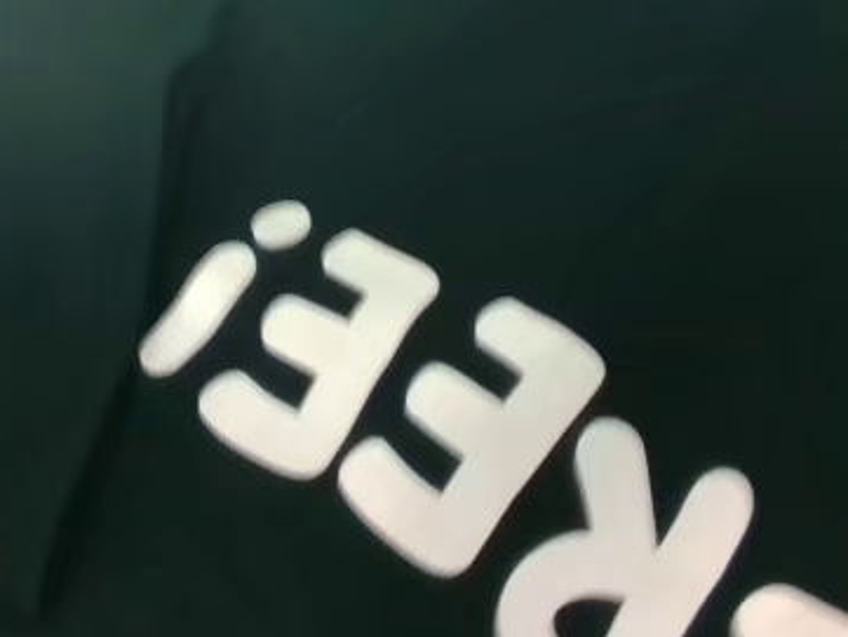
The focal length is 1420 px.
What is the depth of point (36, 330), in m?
0.34
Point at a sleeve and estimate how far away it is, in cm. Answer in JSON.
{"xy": [10, 306], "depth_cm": 35.1}
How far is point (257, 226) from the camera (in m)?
0.34
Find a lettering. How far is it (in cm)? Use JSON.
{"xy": [501, 445], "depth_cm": 28.5}
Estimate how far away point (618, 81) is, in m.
0.32
